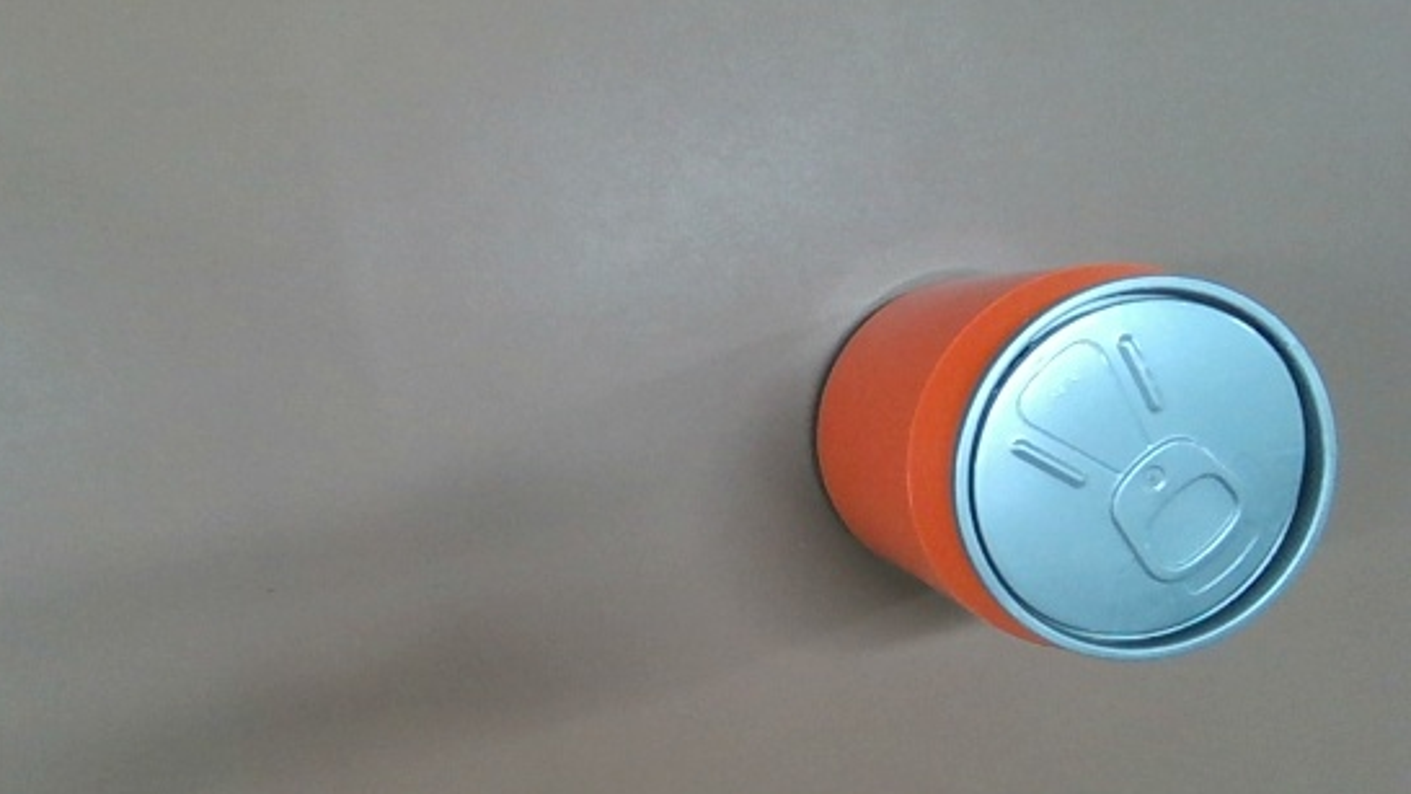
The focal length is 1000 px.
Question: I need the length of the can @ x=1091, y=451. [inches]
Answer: roughly 9.8 inches

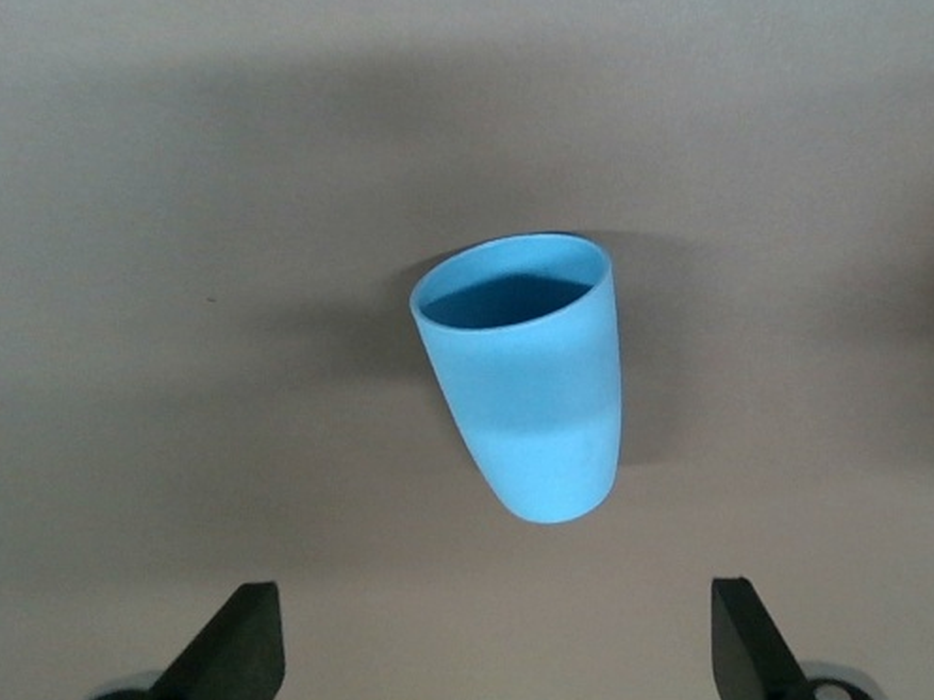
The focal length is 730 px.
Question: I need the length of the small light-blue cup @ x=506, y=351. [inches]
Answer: roughly 4.8 inches

